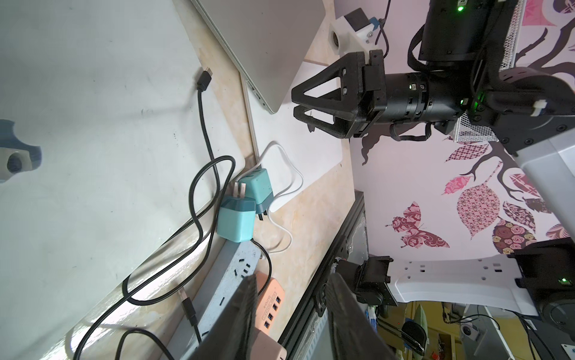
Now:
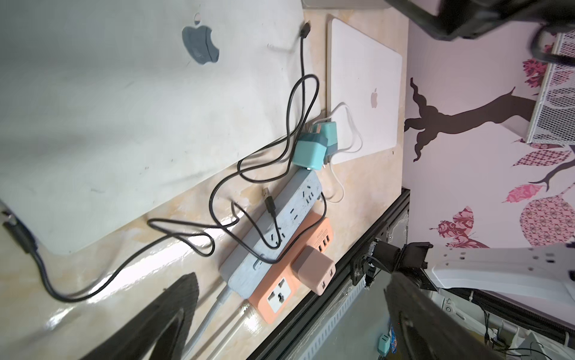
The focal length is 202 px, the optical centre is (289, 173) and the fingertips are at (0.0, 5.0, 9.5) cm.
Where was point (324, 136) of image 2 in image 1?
[249, 198]
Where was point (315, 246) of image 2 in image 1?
[261, 324]
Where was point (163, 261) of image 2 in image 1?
out of view
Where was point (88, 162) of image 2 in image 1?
out of view
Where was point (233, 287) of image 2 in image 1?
out of view
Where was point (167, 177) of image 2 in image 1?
out of view
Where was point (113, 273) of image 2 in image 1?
out of view
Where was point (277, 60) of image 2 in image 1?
[162, 125]
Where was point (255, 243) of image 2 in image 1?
out of view
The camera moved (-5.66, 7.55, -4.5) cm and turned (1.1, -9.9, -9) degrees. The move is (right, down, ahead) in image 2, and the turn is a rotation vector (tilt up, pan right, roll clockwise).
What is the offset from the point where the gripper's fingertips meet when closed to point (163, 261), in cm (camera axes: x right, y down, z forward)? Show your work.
In image 1: out of view, so can't triangulate
Estimated depth ≈ 19.1 cm
Right of the camera ≈ -12.0 cm
Down from the camera ≈ 7.8 cm
From the fingertips = (right, down, depth) - fingertips = (-12.0, 7.8, 19.1) - (0.0, 5.0, 9.5) = (-12.0, 2.8, 9.6) cm
Between the fingers? no
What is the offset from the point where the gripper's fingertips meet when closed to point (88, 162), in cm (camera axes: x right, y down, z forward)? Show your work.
In image 1: out of view, so can't triangulate
Estimated depth ≈ 13.7 cm
Right of the camera = (x - centre x) · depth / focal length = (88 - 289) · 13.7 / 202 = -13.6 cm
Down from the camera = (y - centre y) · depth / focal length = (162 - 173) · 13.7 / 202 = -0.7 cm
From the fingertips = (right, down, depth) - fingertips = (-13.6, -0.7, 13.7) - (0.0, 5.0, 9.5) = (-13.6, -5.7, 4.2) cm
Between the fingers? no
